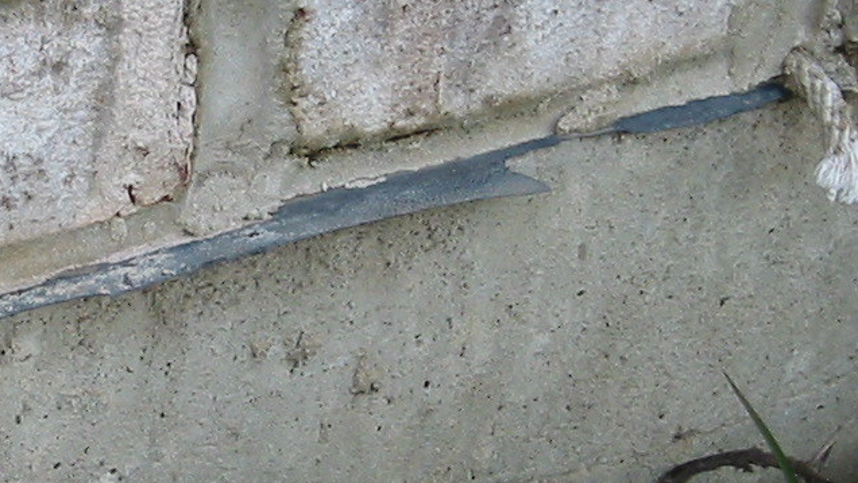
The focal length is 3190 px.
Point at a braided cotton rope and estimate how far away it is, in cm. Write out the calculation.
Position in the image: (835, 124)
Opposite edges: (799, 49), (854, 201)
Size in the image = sqrt((854 - 799)^2 + (201 - 49)^2) = 162 px
Physical size: about 4.5 cm
Distance = focal length * physical size / size in the image = 3190 * 4.5 / 162 = 88.6 cm
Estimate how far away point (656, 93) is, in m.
0.866
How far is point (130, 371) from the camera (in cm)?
80.7
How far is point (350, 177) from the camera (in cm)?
81.8
